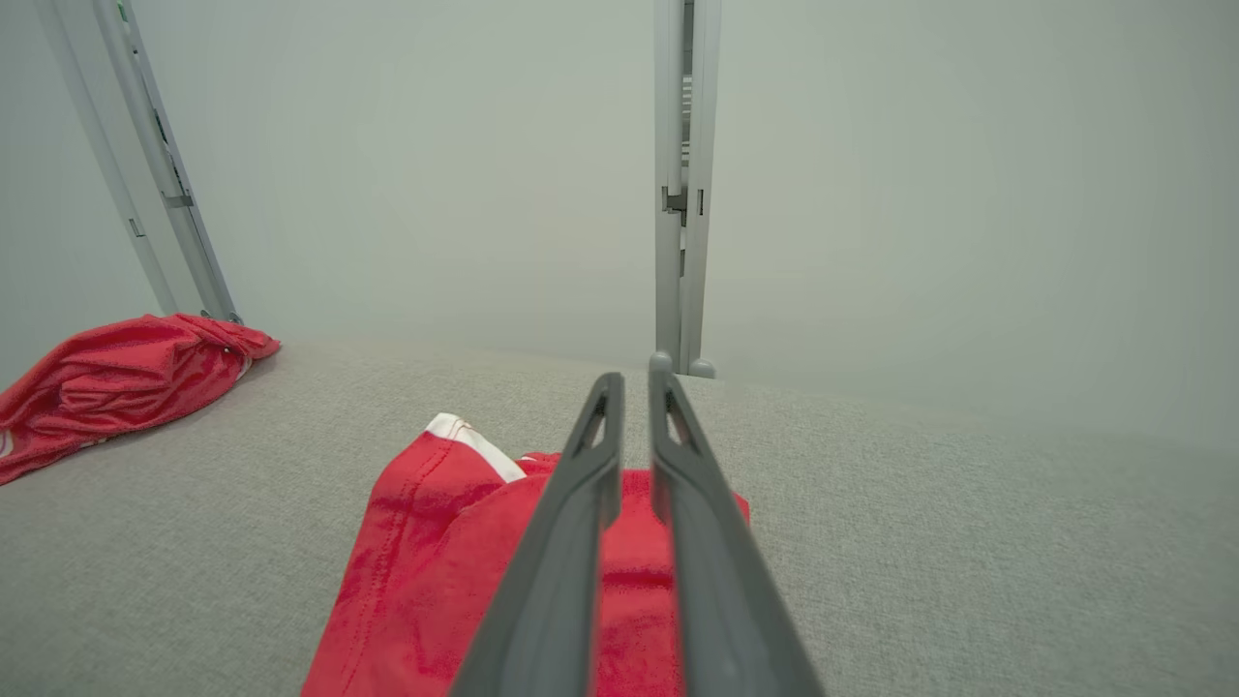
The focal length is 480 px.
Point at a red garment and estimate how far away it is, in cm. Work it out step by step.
Pixel: (143, 369)
Opposite edges: (106, 325), (144, 428)
Size in pixels = √((144 - 106)² + (428 - 325)²) = 110 px
Actual size ≈ 8.8 cm
Depth = focal length · actual size / size in pixels = 480 · 8.8 / 110 = 38.4 cm
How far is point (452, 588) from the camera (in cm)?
19.4
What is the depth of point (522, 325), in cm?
84.6
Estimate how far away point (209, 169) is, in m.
0.918
